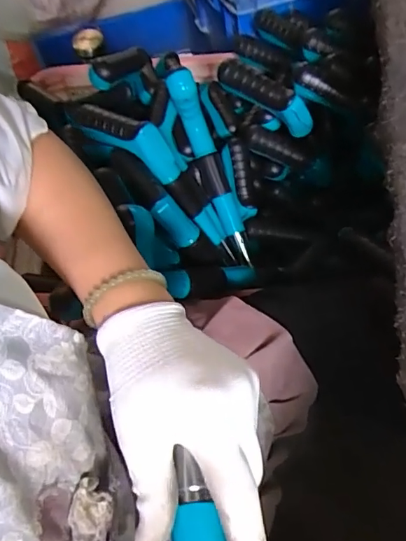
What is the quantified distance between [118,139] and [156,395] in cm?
38.5

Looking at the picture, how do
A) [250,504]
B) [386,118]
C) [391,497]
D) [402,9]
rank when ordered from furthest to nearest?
[391,497], [402,9], [386,118], [250,504]

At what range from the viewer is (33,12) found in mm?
1148

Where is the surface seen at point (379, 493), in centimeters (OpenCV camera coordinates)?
(26.0, 32.7, 73.1)

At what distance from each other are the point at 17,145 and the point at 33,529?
236 mm

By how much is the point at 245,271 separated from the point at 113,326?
0.356 m

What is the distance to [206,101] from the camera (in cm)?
78.2

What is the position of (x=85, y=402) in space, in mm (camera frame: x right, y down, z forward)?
(-68, 77, 292)

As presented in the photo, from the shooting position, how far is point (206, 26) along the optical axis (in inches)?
39.58

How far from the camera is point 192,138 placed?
68.8 centimetres

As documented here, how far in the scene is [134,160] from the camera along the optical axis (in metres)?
0.584

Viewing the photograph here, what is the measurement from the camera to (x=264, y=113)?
691mm

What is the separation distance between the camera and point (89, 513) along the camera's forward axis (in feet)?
0.904

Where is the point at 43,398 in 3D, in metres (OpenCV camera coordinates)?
(-0.084, 0.067, 0.264)

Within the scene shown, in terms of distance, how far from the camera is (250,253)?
0.745 m

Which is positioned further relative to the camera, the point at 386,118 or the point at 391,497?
the point at 391,497

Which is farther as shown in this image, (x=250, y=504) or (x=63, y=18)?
(x=63, y=18)

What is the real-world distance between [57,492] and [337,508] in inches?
24.72

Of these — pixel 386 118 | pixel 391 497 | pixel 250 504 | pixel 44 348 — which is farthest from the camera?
pixel 391 497

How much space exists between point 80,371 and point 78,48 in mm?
970

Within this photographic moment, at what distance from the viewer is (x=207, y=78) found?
0.836 meters

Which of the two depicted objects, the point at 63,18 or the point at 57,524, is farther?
the point at 63,18

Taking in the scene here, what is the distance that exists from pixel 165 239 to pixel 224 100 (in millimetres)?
333
